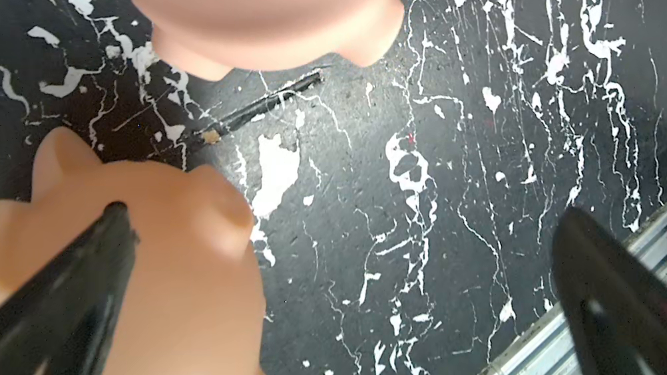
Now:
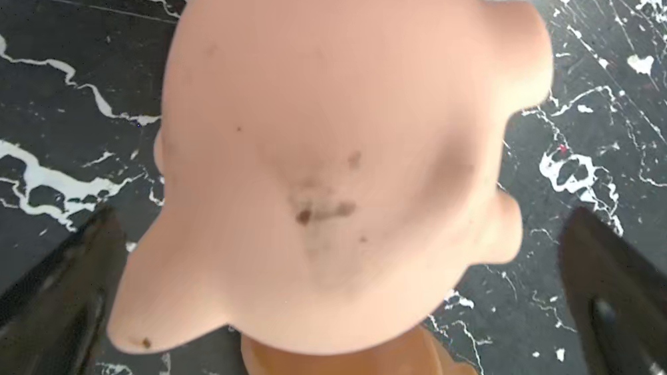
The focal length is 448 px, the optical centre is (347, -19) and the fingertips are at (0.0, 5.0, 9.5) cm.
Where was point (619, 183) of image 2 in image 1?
[440, 205]
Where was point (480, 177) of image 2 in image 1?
out of view
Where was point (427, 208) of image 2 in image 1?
out of view
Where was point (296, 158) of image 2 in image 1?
out of view
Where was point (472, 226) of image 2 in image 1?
out of view
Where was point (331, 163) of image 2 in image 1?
out of view
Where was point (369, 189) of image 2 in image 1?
out of view
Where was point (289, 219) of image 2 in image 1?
out of view
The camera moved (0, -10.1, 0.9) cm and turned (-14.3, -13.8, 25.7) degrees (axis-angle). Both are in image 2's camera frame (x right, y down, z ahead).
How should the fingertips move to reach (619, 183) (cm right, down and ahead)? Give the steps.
Match in image 1: (440, 205)
Lens distortion: small
With the camera's turn undone = (440, 205) rotated by (14.3, 13.8, -25.7) degrees = (615, 11)
Parallax in y = 11 - 183 = -172 px
Pixels from centre = 11 - (-19) = 30 px
Depth = (focal length · move down - pixels from centre · move ahead) / parallax = (448 · (-10.1) - 30 · 0.9) / (-172) = (-4524.8 - 27) / (-172) = -4551.8 / (-172) = 26.5 cm
Right of the camera ≈ 16.2 cm
Down from the camera ≈ 11.2 cm
Offset = (right, down, depth) - fingertips = (16.2, 11.2, 26.5) - (0.0, 5.0, 9.5) = (16.2, 6.2, 17.0) cm
Would the fingertips close on that exact spot? no
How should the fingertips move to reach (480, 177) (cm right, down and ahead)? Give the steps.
Match in image 1: out of view, so can't triangulate
Estimated depth ≈ 10.6 cm
Right of the camera ≈ 3.2 cm
Down from the camera ≈ 4.4 cm
Offset = (right, down, depth) - fingertips = (3.2, 4.4, 10.6) - (0.0, 5.0, 9.5) = (3.2, -0.6, 1.1) cm
Would the fingertips close on that exact spot? maybe
